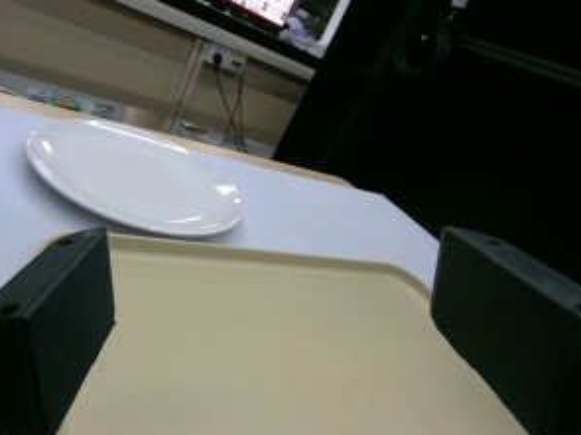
Q1. What's the straight distance from pixel <475, 278> over to pixel <14, 345> (inches)?
A1. approximately 3.3 in

Q2. Measure the straight-line distance from pixel <316, 300> to pixel <150, 124>. Report lengths in inches.
A2. approximately 53.3 in

Q3. Distance of pixel <2, 408> from the lens (inches)?
A3. approximately 2.4 in

